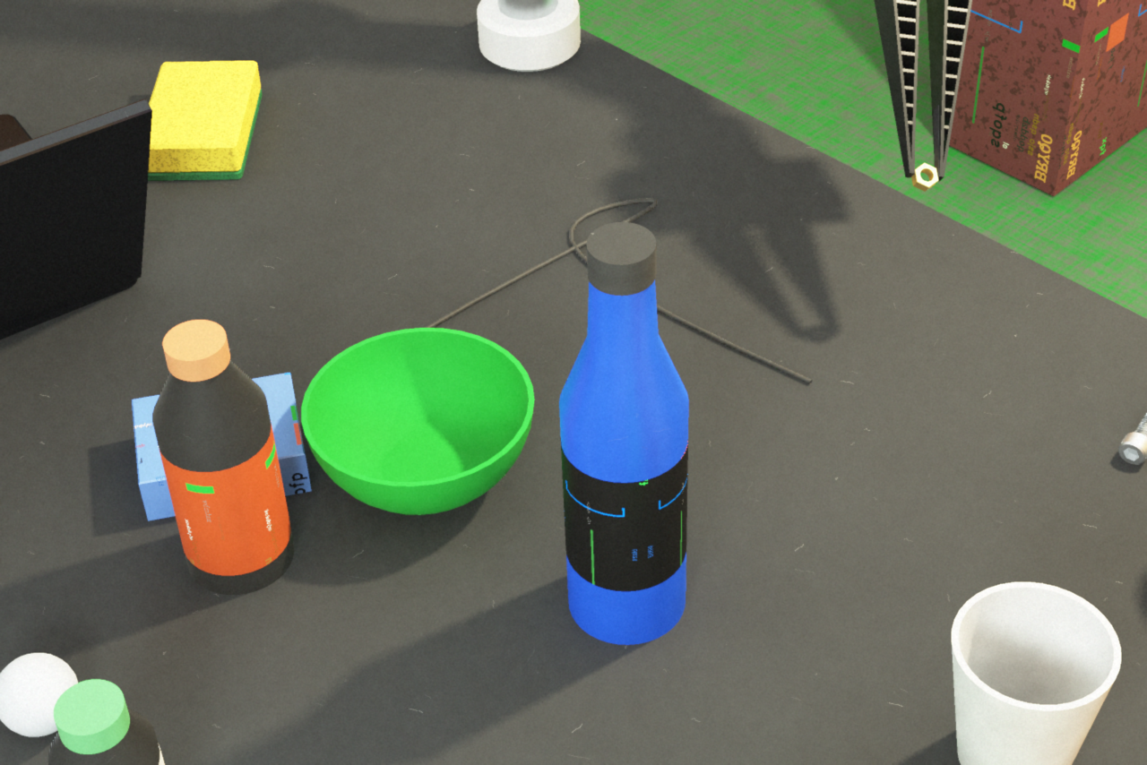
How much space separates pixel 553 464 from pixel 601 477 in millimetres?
175

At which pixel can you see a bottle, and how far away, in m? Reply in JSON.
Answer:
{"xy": [625, 452], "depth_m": 0.859}

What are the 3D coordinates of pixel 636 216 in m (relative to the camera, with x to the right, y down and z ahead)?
(0.040, -0.106, 1.206)

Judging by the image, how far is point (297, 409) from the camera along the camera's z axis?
3.558 ft

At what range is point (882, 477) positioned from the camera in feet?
3.38

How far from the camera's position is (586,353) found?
0.85 meters

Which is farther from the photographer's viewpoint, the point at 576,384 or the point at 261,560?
the point at 261,560

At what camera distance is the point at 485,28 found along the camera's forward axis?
52.31 inches

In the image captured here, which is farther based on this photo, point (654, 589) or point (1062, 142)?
point (1062, 142)

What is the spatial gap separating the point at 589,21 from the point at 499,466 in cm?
169.1

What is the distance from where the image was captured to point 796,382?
3.573 feet

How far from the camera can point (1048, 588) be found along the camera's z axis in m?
0.86

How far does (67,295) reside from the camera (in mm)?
1135

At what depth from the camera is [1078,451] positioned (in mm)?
1041

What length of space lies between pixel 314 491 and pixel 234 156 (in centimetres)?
30.1

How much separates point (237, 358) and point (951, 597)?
43.8cm

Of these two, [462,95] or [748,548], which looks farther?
[462,95]

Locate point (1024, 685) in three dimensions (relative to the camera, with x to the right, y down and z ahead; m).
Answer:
(0.213, 0.143, 0.896)
